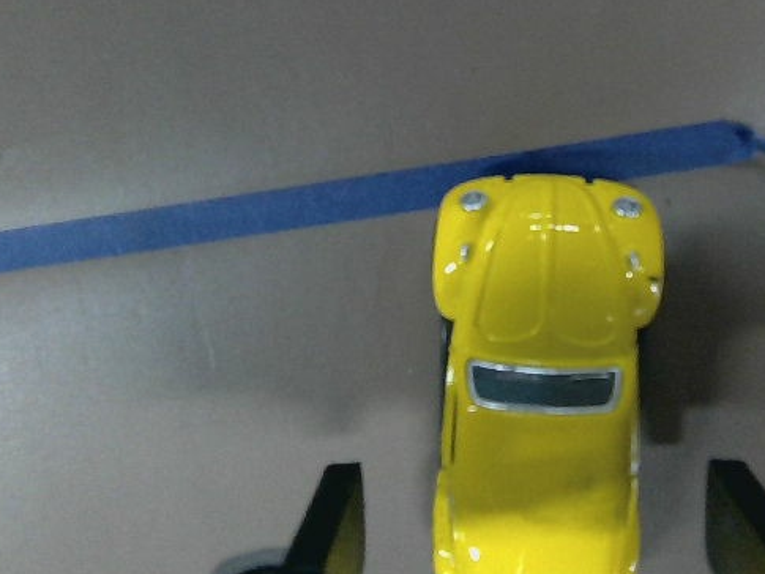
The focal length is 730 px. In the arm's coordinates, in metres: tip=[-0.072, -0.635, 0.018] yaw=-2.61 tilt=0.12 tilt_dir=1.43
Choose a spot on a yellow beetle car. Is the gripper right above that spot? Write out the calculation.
Yellow beetle car: pixel (548, 260)
Going straight down, the gripper lands at: (540, 485)
Error right in the picture ≈ 0.001 m
Error up in the picture ≈ 0.051 m
Picture right, in the arm's axes = (cos(yaw), sin(yaw)) = (cos(-2.61), sin(-2.61)) = (-0.862, -0.507)
Picture up, in the arm's axes = (-sin(yaw), cos(yaw)) = (0.507, -0.862)
Move = error right × picture right + error up × picture up = 0.001 × (-0.862, -0.507) + 0.051 × (0.507, -0.862) = (0.025, -0.044) m
Target = tip + move = (-0.072, -0.635) + (0.025, -0.044) = (-0.047, -0.679) m
Distance to move = √(0.025² + (-0.044)²) = 0.051 m
Lined up (within 0.02 m)? 0.051 ≥ 0.02, so no
